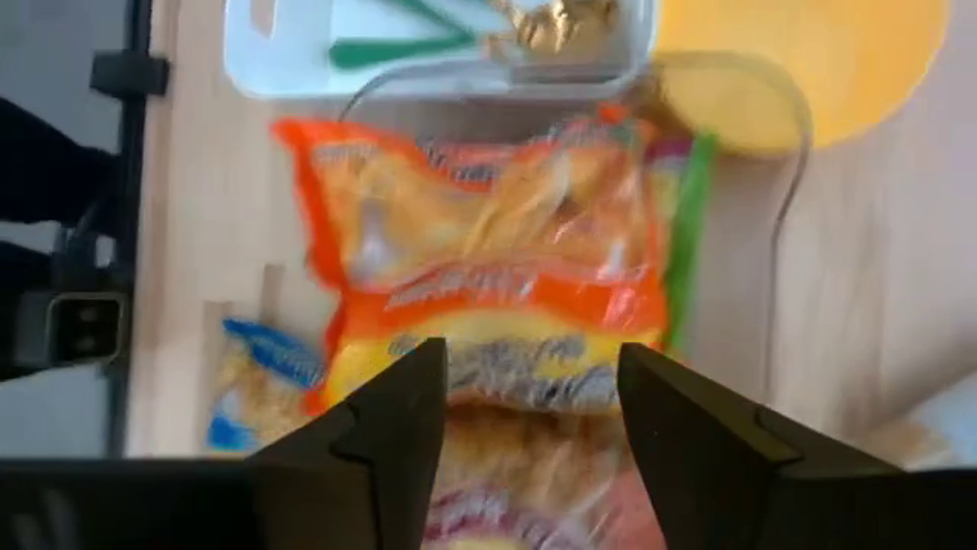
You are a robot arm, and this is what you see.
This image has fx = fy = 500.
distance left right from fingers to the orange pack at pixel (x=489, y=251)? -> I'd say 1.1 centimeters to the left.
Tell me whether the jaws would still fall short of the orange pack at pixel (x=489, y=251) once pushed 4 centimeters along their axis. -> yes
